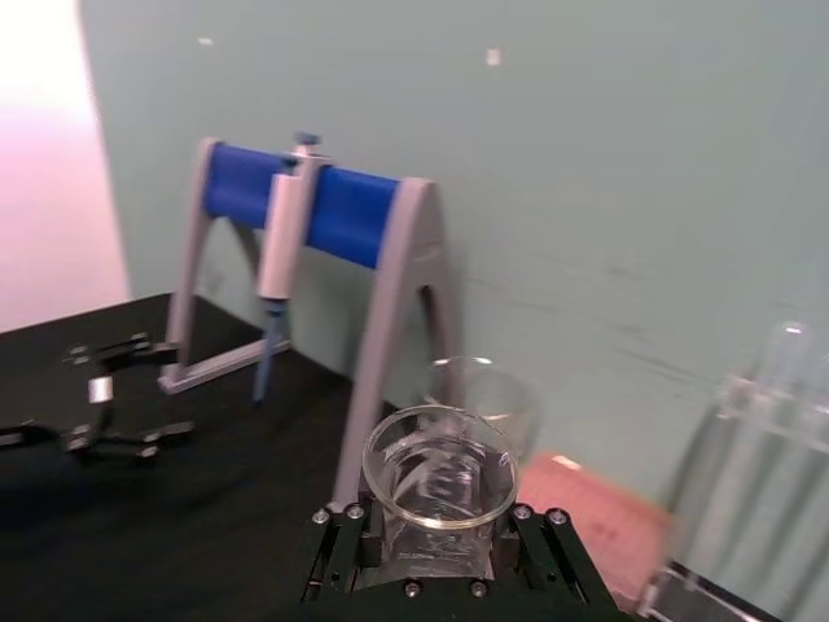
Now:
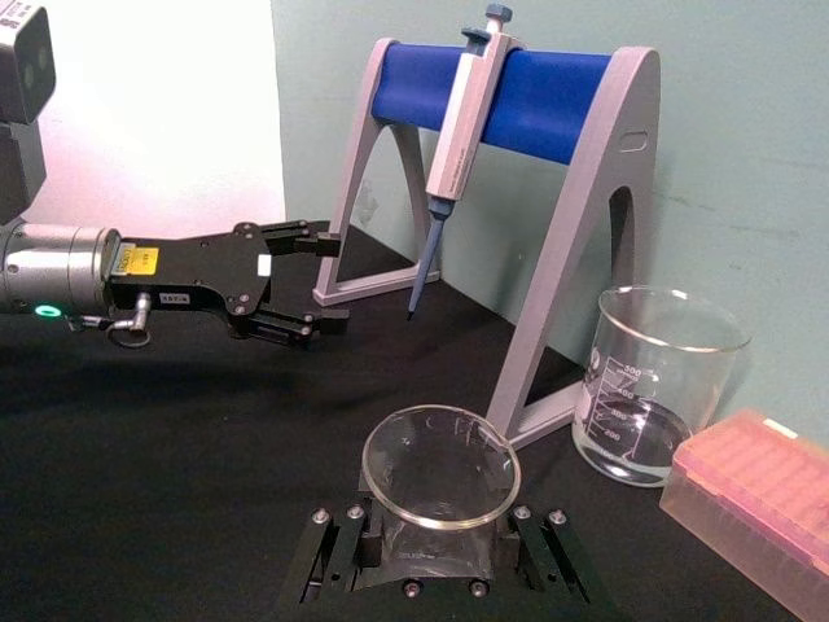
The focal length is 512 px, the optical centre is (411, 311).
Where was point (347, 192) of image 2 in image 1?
[186, 283]
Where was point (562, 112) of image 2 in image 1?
[368, 225]
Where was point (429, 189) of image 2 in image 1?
[260, 290]
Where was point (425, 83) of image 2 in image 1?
[252, 185]
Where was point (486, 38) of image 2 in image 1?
[296, 161]
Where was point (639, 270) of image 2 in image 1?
[450, 342]
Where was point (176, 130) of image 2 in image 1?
out of view
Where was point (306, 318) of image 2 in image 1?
[148, 437]
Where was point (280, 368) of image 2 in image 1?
[131, 473]
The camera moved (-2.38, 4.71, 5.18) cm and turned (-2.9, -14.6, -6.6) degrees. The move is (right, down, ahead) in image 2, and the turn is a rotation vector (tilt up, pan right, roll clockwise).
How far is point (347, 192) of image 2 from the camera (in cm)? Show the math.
In image 1: (186, 283)
Lens distortion: small
Corrected for the turn = (186, 283) rotated by (2.9, 14.6, 6.6) degrees = (334, 243)
Disparity in y = 243 − 192 = 51 px
Pixels from centre = 243 − 311 = -68 px
Depth = (focal length × move down − pixels from centre × move ahead) ÷ disparity = (512 × 4.71 − (-68) × 5.18) ÷ 51 = (2411.52 − (-352.24)) ÷ 51 = 2763.76 ÷ 51 = 54.2 cm
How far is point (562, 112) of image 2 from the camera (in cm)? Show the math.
In image 1: (368, 225)
Lens distortion: small
Corrected for the turn = (368, 225) rotated by (2.9, 14.6, 6.6) degrees = (511, 200)
Disparity in y = 200 − 112 = 88 px
Pixels from centre = 200 − 311 = -111 px
Depth = (focal length × move down − pixels from centre × move ahead) ÷ disparity = (512 × 4.71 − (-111) × 5.18) ÷ 88 = (2411.52 − (-574.98)) ÷ 88 = 2986.5 ÷ 88 = 33.9 cm
